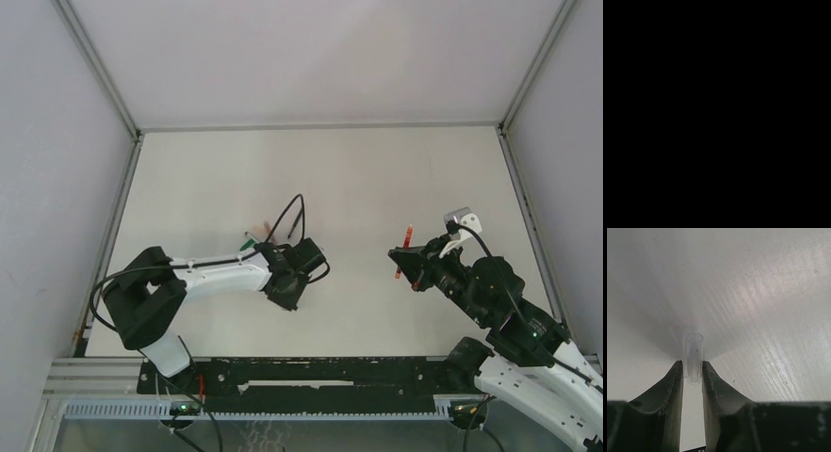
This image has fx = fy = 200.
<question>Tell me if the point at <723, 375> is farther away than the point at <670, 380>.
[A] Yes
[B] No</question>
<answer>A</answer>
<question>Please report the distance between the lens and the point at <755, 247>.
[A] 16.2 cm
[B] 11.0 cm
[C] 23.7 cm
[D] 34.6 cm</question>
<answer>B</answer>
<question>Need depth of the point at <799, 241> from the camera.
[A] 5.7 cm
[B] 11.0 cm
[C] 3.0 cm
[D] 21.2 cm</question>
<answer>B</answer>
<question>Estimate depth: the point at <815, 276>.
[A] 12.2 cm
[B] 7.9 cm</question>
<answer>A</answer>
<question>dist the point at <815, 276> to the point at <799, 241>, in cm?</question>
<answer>2.3 cm</answer>
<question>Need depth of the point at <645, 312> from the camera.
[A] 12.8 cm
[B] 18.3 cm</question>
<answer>A</answer>
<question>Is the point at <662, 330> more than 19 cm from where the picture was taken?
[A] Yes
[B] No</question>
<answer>B</answer>
